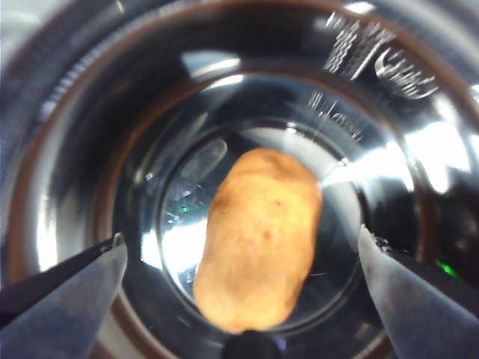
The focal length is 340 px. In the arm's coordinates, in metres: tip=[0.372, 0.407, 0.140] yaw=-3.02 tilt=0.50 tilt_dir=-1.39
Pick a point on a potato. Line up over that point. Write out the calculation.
Potato: pixel (265, 211)
Going straight down, the gripper lands at: (246, 241)
Offset right in the picture ≈ 0.009 m
Offset up in the picture ≈ 0.013 m
Picture right, in the arm's axes = (cos(yaw), sin(yaw)) = (cos(-3.02), sin(-3.02)) = (-0.993, -0.121)
Picture up, in the arm's axes = (-sin(yaw), cos(yaw)) = (0.121, -0.993)
Move = offset right × picture right + offset up × picture up = 0.009 × (-0.993, -0.121) + 0.013 × (0.121, -0.993) = (-0.007, -0.014) m
New position = tip + move = (0.372, 0.407) + (-0.007, -0.014) = (0.365, 0.393) m
Distance to move = √((-0.007)² + (-0.014)²) = 0.016 m
Lined up before the move (within 0.02 m)? 0.016 < 0.02, so yes
